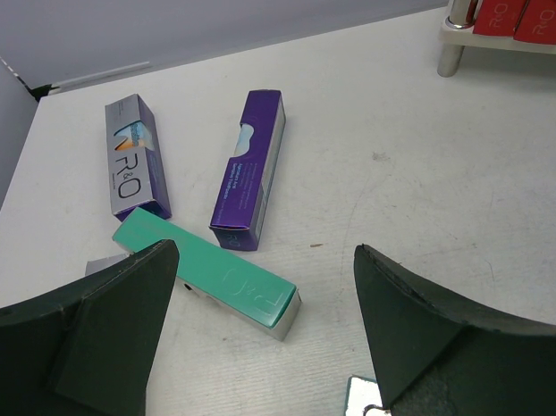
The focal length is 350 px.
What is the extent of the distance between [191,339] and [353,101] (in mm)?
338

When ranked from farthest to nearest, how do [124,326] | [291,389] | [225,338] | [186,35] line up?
1. [186,35]
2. [225,338]
3. [291,389]
4. [124,326]

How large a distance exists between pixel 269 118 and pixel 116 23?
1.107 ft

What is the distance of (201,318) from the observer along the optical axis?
329mm

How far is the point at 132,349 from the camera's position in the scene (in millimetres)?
105

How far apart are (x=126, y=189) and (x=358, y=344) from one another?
0.919 ft

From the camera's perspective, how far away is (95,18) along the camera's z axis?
1.731 feet

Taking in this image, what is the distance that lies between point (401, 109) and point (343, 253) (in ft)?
0.678

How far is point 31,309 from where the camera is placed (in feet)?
0.249

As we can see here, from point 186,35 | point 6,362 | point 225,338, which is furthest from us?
point 186,35

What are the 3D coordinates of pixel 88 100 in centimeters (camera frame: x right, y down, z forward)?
(-29.9, -17.0, 54.8)

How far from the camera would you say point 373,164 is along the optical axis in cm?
39.2

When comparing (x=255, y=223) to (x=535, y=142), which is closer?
(x=255, y=223)

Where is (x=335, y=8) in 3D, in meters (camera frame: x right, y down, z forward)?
(0.092, -0.318, 0.558)

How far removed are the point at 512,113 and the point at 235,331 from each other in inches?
15.19

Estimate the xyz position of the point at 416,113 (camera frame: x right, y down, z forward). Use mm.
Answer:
(166, -113, 423)

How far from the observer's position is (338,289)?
323mm

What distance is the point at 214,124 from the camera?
0.469 m

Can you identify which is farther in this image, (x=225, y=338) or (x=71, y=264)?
(x=71, y=264)

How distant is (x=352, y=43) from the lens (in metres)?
0.516

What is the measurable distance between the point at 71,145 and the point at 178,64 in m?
0.206

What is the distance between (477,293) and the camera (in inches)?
11.87

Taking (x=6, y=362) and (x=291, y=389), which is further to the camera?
(x=291, y=389)
